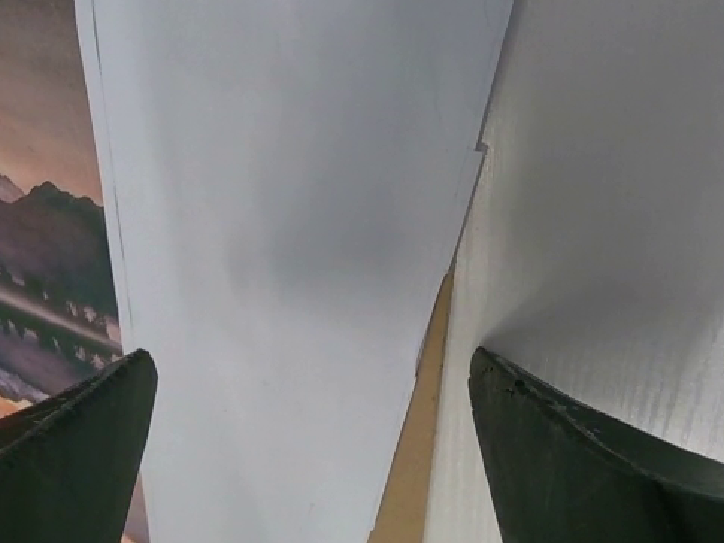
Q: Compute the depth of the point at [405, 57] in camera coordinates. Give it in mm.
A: 120
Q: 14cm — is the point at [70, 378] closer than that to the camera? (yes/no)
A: No
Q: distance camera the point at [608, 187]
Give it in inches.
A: 4.6
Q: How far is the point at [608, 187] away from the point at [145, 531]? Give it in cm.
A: 26.2
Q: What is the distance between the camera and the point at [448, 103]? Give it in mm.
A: 121
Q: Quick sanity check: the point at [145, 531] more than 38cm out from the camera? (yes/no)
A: No
